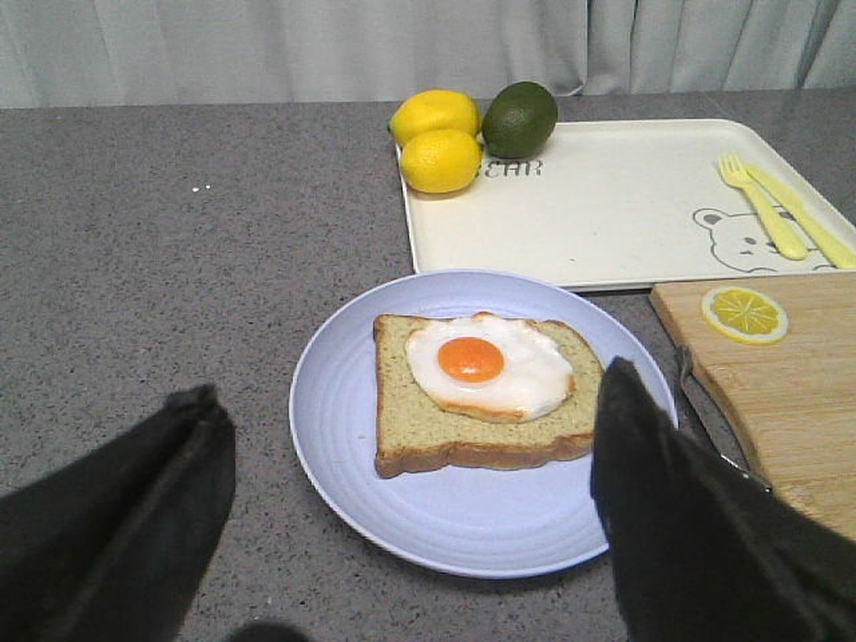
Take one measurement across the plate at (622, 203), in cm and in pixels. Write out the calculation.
True size ~ 37.6 cm
Edges: (405, 214), (820, 196)
Size in pixels = sqrt((820 - 405)**2 + (214 - 196)**2) = 415 px
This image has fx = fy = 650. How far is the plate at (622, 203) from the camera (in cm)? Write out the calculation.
Distance from the camera = focal length * true size / size in pixels = 650 * 37.6 / 415 = 58.9 cm
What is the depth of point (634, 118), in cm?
74.3
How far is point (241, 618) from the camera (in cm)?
31.6
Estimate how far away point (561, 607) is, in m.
0.325
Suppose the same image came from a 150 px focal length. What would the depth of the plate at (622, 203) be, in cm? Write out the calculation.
Distance from the camera = focal length * true size / size in pixels = 150 * 37.6 / 415 = 13.6 cm
